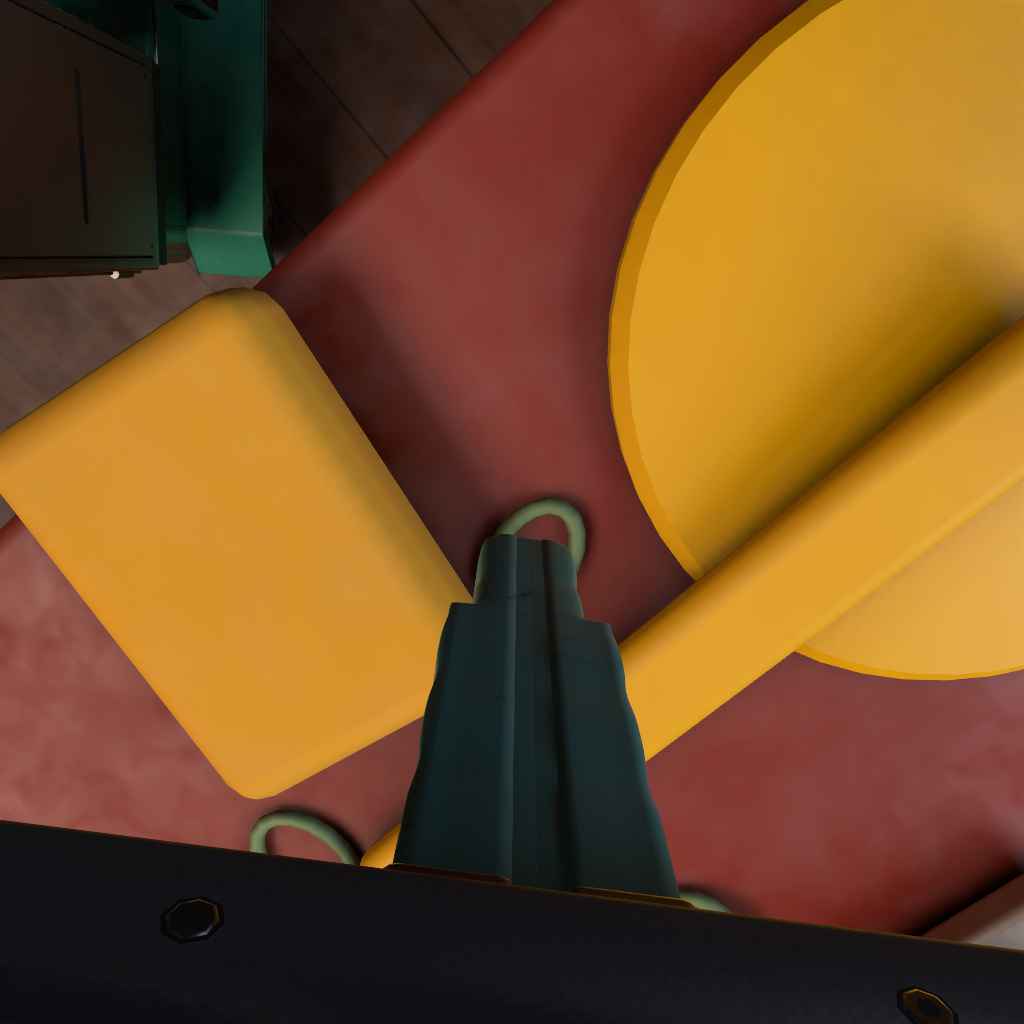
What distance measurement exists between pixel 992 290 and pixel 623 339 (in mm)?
150

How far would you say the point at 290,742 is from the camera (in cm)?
37.5

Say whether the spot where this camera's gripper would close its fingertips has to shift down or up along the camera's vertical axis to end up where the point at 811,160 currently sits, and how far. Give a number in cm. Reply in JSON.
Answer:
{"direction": "up", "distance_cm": 15.5}

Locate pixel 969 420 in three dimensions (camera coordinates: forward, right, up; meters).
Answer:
(0.325, 0.174, 0.035)

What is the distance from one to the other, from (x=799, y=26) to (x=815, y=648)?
0.845ft

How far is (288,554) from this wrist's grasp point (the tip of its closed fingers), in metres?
0.17

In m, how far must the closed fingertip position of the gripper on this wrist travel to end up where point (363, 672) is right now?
0.18

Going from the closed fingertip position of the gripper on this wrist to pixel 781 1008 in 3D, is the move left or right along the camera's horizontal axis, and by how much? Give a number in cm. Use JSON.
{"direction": "right", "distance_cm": 1.9}

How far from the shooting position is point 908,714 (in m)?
0.42

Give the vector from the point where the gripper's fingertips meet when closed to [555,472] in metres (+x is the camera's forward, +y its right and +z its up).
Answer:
(0.188, 0.018, 0.036)

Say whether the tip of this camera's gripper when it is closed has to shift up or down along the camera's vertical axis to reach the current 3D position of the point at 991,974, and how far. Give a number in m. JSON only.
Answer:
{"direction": "down", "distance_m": 0.022}

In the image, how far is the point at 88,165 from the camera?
2.320 ft

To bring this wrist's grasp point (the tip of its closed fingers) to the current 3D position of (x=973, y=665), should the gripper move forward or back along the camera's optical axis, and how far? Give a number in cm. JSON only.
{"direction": "forward", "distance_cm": 18.5}

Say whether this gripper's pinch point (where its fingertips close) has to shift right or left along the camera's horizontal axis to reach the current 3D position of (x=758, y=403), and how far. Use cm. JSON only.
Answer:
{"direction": "right", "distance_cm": 10.2}

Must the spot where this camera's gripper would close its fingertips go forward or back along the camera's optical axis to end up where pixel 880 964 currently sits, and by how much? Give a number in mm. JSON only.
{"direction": "back", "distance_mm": 135}

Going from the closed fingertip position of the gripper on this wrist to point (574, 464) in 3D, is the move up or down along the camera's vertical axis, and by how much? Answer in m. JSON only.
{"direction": "up", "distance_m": 0.039}

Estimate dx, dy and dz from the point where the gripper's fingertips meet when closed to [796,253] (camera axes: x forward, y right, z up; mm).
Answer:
(138, 112, 122)

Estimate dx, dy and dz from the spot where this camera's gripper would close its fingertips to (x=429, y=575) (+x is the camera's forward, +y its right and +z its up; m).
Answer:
(0.154, -0.037, -0.009)

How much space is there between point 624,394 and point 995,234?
15.9 cm

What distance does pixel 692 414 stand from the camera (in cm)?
36.4
